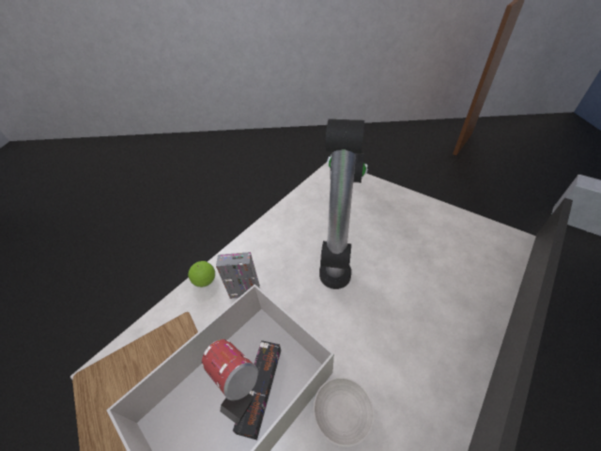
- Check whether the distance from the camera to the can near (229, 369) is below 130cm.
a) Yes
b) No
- a
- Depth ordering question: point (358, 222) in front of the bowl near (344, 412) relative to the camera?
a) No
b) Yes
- a
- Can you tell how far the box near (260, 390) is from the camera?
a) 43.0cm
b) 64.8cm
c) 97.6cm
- b
